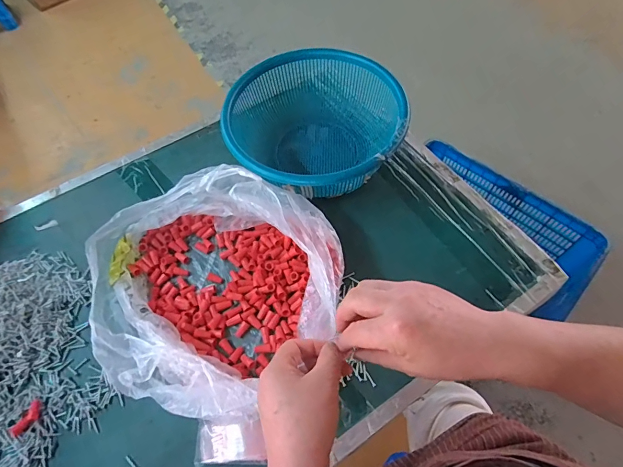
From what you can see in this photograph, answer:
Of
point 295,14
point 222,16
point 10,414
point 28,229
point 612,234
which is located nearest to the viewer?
point 10,414

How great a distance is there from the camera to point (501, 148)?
67.89 inches

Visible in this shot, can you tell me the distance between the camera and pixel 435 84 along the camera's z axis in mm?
1690

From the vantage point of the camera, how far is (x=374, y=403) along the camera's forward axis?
0.48 meters

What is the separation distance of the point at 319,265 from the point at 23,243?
50.0cm

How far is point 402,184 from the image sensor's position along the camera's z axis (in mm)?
638

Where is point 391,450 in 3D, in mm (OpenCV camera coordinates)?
(202, 544, 942)

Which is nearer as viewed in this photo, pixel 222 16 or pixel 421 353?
pixel 421 353

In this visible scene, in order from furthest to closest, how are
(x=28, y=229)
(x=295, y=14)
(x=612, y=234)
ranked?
(x=295, y=14), (x=612, y=234), (x=28, y=229)

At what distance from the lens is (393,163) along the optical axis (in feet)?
2.15

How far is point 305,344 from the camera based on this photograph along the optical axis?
358mm

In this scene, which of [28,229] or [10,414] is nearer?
[10,414]

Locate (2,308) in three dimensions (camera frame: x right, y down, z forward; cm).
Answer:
(-43.0, 10.5, 52.3)

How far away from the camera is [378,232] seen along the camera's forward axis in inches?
23.53

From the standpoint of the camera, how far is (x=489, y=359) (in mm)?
292

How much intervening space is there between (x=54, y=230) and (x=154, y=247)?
0.628ft

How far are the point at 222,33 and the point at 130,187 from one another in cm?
191.8

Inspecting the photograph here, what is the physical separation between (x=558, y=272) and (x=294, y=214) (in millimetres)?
393

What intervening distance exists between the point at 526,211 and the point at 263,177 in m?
0.97

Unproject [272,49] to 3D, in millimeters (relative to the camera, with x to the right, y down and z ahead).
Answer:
(-210, -987, 2018)

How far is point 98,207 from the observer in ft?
2.11

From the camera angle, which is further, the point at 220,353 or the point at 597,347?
the point at 220,353

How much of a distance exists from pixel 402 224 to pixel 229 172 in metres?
0.28
